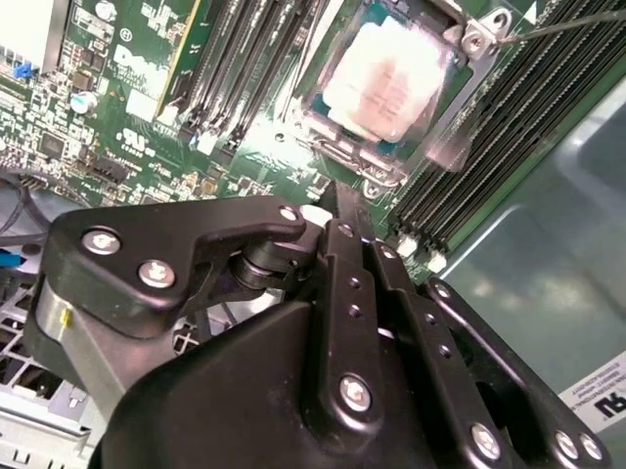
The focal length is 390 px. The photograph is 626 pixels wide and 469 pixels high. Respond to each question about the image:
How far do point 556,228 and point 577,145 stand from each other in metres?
0.047

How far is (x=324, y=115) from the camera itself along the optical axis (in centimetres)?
18.4

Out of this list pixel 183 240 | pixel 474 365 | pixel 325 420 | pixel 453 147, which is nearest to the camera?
pixel 325 420

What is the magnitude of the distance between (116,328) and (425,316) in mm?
70

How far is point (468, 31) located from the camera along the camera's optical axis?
6.42 inches

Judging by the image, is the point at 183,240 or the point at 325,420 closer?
the point at 325,420

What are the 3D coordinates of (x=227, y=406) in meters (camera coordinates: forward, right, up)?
(0.060, -0.013, -0.027)

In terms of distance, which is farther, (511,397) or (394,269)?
(394,269)

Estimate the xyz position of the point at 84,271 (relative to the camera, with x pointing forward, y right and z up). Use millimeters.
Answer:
(67, -40, -7)

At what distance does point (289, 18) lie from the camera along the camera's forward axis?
16.6 centimetres

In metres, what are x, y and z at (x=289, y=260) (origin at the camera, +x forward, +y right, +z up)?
(0.114, -0.007, -0.009)

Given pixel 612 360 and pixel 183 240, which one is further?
pixel 612 360

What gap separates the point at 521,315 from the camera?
0.544 ft

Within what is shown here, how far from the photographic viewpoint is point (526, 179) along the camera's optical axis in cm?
20.1

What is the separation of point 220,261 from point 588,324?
131 millimetres

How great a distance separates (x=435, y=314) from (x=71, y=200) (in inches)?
8.41

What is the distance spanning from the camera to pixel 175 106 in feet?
0.574

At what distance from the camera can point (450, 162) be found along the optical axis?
0.646 feet

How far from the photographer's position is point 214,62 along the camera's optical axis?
0.174 metres

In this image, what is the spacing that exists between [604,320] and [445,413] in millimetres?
99

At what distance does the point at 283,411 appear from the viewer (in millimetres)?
64

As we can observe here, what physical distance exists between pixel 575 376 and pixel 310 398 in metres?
0.117

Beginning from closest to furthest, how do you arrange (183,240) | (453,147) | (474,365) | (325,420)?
(325,420) → (183,240) → (474,365) → (453,147)
